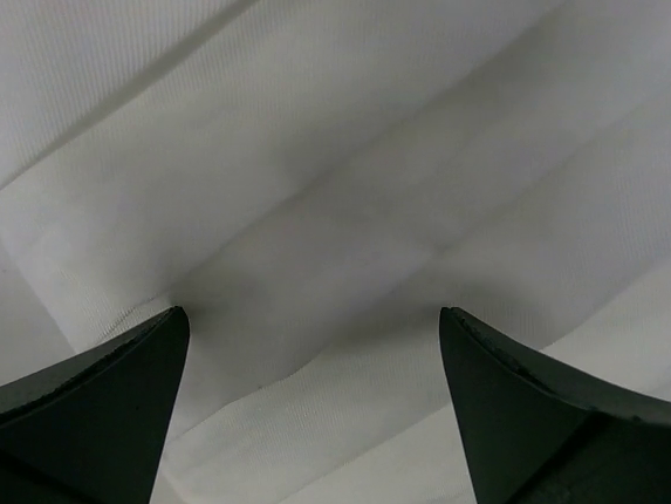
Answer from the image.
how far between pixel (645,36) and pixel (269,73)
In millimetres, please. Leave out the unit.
111

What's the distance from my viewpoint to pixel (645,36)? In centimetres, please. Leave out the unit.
13.7

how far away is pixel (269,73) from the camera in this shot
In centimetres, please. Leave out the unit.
13.4

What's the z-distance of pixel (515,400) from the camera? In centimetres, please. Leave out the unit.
8.9

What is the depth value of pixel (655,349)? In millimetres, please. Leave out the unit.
196

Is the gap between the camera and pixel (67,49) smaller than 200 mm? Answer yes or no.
Yes

